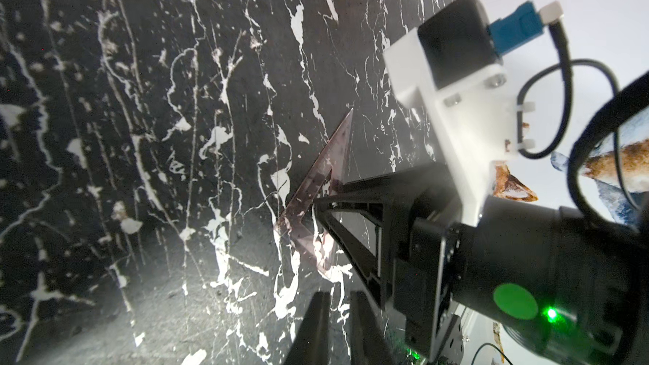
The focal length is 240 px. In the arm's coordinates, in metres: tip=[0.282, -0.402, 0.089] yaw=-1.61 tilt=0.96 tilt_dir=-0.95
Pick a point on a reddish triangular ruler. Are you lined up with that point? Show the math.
Reddish triangular ruler: pixel (329, 166)
Spot straight below the gripper: (245, 261)
Offset right in the picture ≈ 0.069 m
Offset up in the picture ≈ 0.057 m
Picture right, in the arm's axes = (cos(yaw), sin(yaw)) = (cos(-1.61), sin(-1.61)) = (-0.039, -0.999)
Picture up, in the arm's axes = (-sin(yaw), cos(yaw)) = (0.999, -0.039)
Move = offset right * picture right + offset up * picture up = 0.069 * (-0.039, -0.999) + 0.057 * (0.999, -0.039) = (0.054, -0.071) m
Target = tip + move = (0.282, -0.402) + (0.054, -0.071) = (0.336, -0.473) m
Distance to move = sqrt(0.054^2 + (-0.071)^2) = 0.089 m
Lined up (within 0.02 m)? 0.089 >= 0.02, so no
